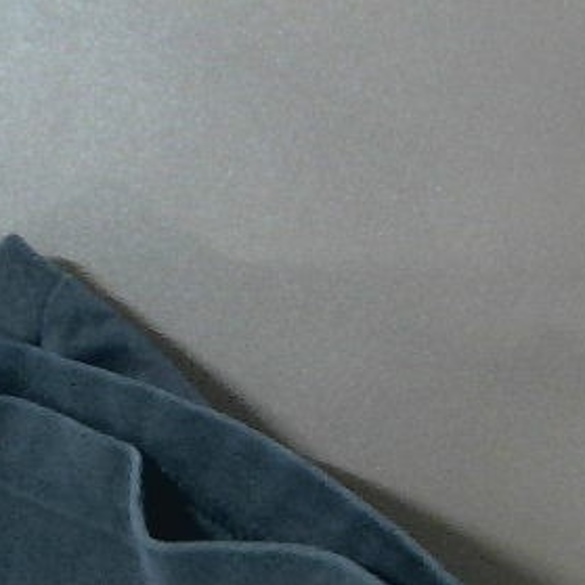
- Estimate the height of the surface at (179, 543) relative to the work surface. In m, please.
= 0.018
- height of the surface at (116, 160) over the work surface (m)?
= 0.000
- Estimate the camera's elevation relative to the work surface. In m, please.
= 0.217
